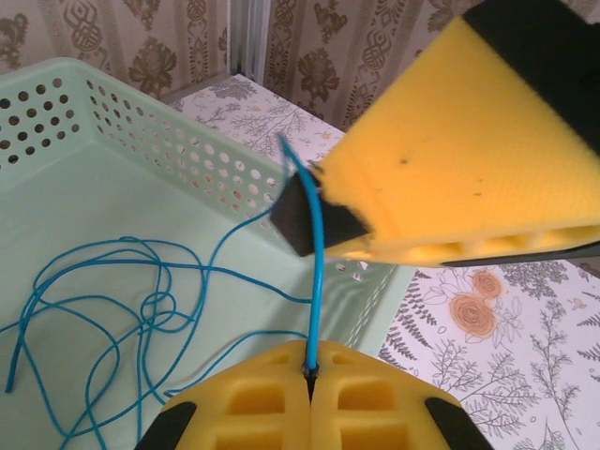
Query: Estimate the camera's range to the pale green perforated plastic basket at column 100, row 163.
Result: 13.6 inches.
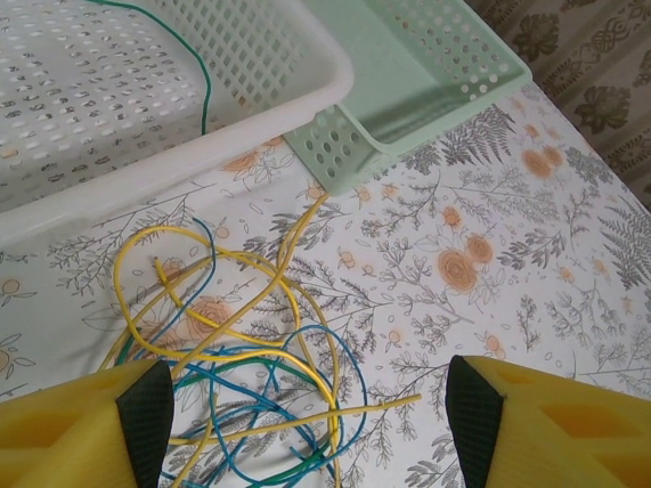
Query: Estimate the camera's range to the white basket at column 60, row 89.
Result: 12.7 inches.
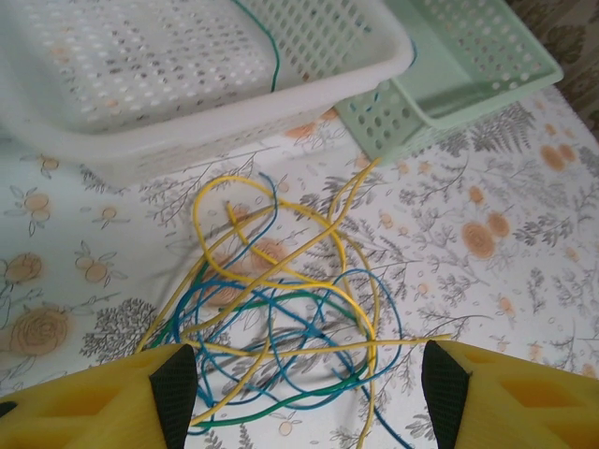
Query: Estimate the camera's range to the white basket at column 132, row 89.
Result: 11.3 inches.
